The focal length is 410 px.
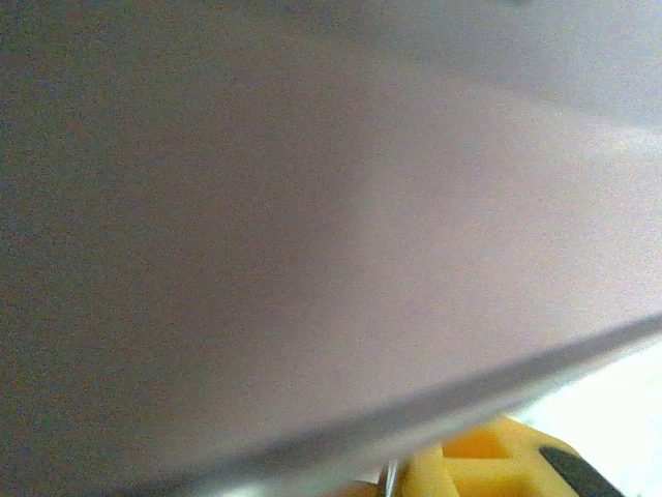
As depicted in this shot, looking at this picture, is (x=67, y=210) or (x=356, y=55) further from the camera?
(x=356, y=55)

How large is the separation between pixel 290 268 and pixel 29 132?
67 mm

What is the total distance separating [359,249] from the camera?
0.411 ft

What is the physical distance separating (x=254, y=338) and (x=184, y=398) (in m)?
0.023

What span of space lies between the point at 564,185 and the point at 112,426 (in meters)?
0.193

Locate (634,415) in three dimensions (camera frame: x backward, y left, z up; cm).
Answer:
(-27.2, -21.0, -11.1)

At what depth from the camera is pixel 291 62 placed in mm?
109

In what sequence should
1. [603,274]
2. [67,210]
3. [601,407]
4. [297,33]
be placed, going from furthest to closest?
[601,407]
[603,274]
[297,33]
[67,210]

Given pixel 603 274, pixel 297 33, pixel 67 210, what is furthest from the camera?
pixel 603 274

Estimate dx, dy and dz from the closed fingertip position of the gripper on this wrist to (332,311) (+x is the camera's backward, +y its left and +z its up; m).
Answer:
(-0.028, -0.002, 0.017)

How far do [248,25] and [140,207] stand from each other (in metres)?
0.053

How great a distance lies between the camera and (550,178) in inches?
6.92

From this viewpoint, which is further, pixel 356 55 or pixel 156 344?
pixel 356 55

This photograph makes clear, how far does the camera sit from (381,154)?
0.128 m

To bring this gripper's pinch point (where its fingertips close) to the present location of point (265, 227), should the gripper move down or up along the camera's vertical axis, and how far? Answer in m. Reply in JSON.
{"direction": "up", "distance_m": 0.041}

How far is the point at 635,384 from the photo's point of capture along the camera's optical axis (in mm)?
264

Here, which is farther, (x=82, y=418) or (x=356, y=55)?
(x=356, y=55)

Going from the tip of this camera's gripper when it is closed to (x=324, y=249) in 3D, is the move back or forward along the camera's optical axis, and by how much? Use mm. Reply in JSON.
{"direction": "forward", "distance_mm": 25}

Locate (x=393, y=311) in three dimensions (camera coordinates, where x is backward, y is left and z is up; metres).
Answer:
(-0.135, -0.023, -0.020)

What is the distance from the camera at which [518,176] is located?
164mm

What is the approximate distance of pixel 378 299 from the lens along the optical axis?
5.16 inches

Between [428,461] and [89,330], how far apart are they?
7.6cm

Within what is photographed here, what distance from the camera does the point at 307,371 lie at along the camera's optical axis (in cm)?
11.9

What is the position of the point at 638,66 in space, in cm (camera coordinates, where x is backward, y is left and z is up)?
(-20.6, -16.1, 9.4)

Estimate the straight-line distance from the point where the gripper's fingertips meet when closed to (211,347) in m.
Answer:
0.033

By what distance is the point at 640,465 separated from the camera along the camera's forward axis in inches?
11.60

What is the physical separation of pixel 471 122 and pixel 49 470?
160mm
